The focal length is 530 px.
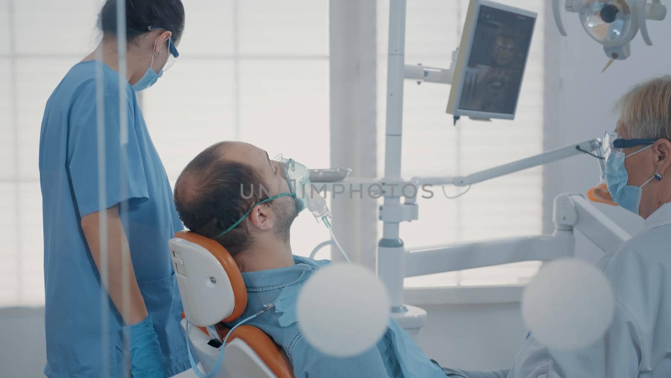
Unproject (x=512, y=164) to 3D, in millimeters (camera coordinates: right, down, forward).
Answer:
(577, -80, 1729)

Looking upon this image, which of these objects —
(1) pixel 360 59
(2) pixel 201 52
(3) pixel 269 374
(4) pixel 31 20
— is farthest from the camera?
(1) pixel 360 59

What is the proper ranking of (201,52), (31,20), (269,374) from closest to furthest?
1. (269,374)
2. (31,20)
3. (201,52)

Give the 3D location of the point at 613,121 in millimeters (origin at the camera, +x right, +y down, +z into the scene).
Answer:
(1264, -308, 2418)

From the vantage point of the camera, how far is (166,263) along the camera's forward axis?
1.19 metres

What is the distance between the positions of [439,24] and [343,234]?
40.5 inches

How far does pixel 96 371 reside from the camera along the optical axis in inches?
43.5

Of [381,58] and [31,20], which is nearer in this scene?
[31,20]

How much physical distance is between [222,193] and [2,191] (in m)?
0.46

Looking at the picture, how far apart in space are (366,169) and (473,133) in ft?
1.80

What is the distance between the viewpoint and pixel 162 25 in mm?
1143

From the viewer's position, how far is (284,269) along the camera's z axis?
1038mm

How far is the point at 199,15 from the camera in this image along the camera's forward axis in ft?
4.85

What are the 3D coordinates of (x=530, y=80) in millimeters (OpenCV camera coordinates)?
(889, -496, 2424)

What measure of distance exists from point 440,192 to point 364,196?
0.40 meters

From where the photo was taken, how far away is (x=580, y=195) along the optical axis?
1972 millimetres

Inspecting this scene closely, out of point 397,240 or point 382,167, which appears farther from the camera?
point 382,167

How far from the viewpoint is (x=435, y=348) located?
91.3 inches

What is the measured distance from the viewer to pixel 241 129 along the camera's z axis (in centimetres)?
156

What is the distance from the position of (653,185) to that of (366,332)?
741 mm

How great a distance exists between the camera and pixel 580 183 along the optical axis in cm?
253

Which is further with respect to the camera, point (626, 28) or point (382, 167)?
point (382, 167)

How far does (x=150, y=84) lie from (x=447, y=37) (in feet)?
5.17
